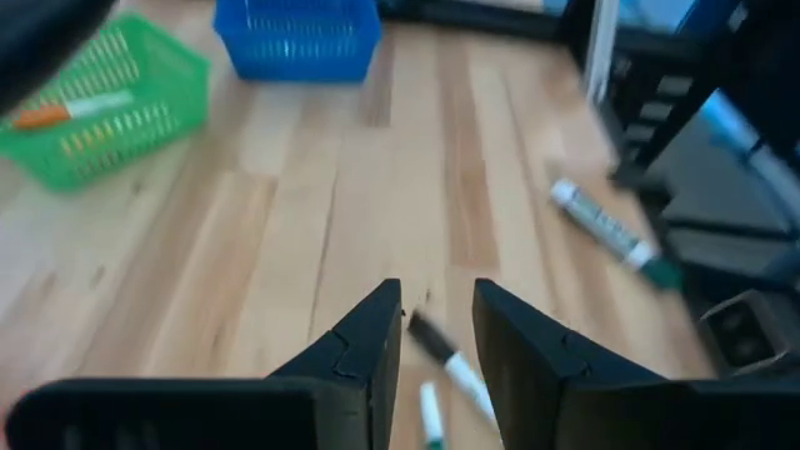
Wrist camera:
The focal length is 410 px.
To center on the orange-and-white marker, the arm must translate left.
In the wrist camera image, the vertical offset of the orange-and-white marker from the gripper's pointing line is 3.2 cm up.
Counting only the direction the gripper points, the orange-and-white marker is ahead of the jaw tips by 23.7 cm.
